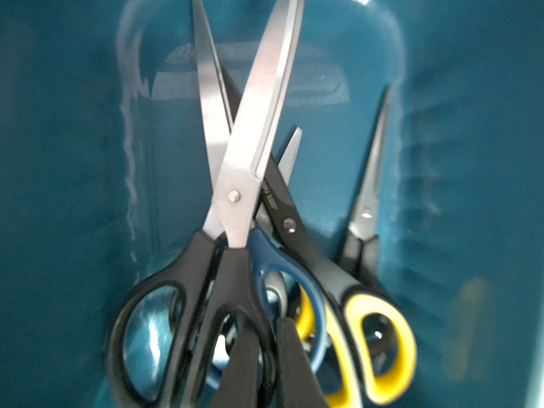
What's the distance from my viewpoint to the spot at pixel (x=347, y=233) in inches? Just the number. 5.1
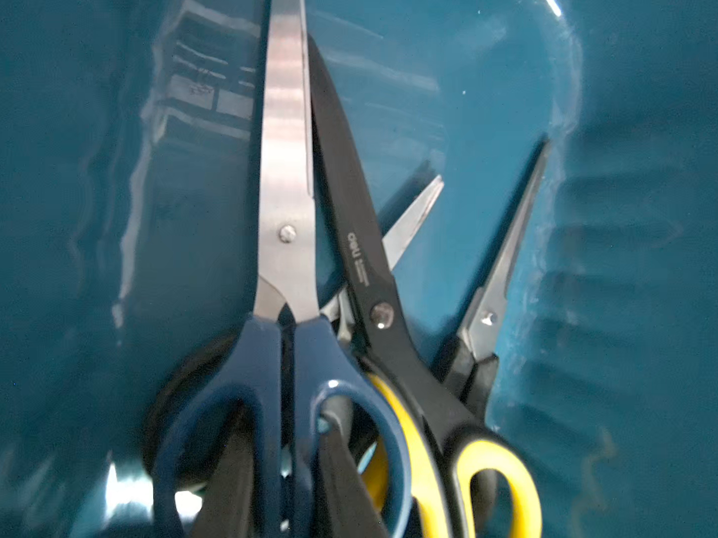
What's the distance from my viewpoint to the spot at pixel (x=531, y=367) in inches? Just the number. 5.6
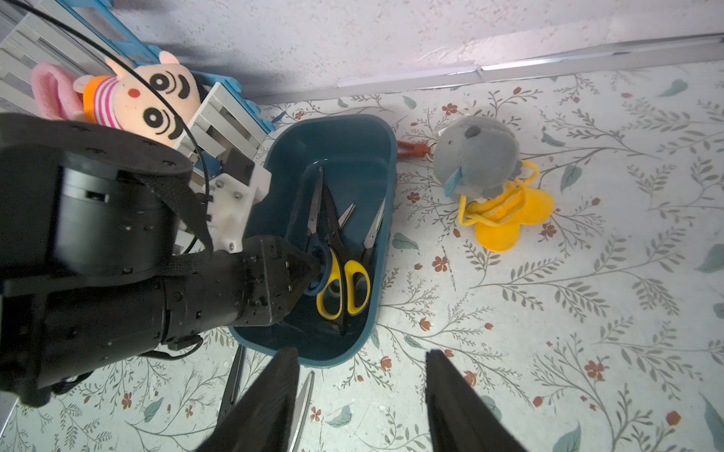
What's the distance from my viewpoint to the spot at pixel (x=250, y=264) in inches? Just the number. 8.3
